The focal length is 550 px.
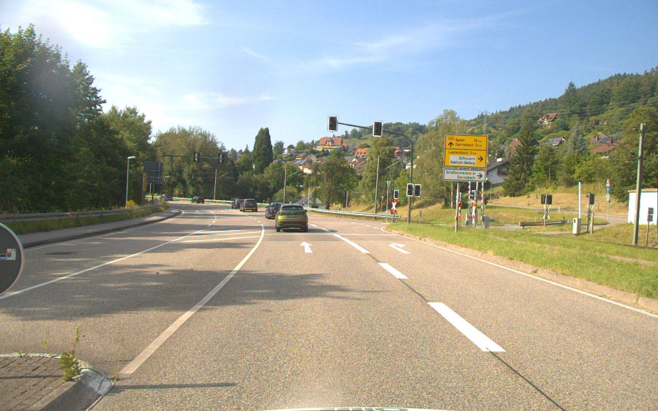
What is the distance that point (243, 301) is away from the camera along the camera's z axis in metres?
8.62

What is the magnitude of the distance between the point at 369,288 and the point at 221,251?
8430mm

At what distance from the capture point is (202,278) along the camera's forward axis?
36.6ft

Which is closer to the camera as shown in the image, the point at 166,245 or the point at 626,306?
the point at 626,306

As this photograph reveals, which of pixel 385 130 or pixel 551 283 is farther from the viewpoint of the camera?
pixel 385 130

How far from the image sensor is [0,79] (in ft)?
98.0

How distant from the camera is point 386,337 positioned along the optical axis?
20.8 feet

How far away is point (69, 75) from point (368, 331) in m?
32.8

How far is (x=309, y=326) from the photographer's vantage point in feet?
23.0

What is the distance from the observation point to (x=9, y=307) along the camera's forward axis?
7.87m

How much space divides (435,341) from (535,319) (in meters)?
2.13

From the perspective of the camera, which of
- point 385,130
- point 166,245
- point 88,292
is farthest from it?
point 385,130

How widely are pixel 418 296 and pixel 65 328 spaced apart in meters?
5.31

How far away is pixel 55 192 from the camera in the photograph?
32.9 metres

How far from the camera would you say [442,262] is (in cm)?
1490

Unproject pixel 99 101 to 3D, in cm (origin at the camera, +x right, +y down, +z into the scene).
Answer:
(-2375, -969, 5608)

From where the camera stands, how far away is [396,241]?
22657 mm

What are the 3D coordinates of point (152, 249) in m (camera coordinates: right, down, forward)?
(-5.88, 1.46, 17.87)

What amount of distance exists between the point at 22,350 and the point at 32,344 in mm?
320

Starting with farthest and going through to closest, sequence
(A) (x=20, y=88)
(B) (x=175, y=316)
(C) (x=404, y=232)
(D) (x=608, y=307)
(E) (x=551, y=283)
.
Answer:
(A) (x=20, y=88), (C) (x=404, y=232), (E) (x=551, y=283), (D) (x=608, y=307), (B) (x=175, y=316)

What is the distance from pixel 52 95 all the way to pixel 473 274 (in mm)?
29134

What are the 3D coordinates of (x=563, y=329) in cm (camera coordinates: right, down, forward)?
(288, 153, 696)
